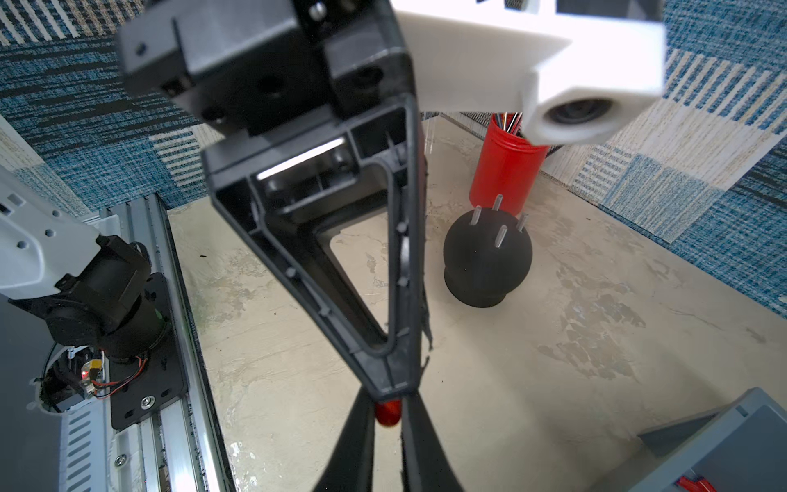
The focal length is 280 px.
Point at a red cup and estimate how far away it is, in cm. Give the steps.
Pixel: (503, 171)
Edge pixels: (480, 156), (538, 173)
Apparent size = sqrt((538 - 480)^2 + (173 - 156)^2) = 60 px
Actual size ≈ 9.9 cm
Distance from the camera = focal length * actual size / apparent size = 280 * 9.9 / 60 = 46.2 cm
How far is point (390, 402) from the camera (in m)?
0.09
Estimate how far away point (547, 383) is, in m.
0.35
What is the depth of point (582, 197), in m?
0.61
